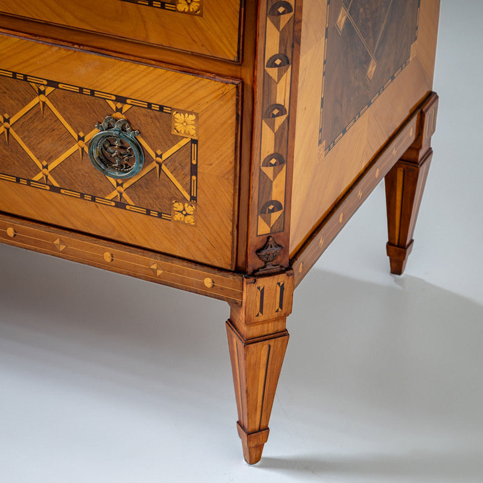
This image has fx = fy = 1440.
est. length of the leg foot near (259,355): 0.24 m
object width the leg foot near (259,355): 0.07 m
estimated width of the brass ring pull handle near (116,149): 0.06 m
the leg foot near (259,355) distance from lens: 1.87 m
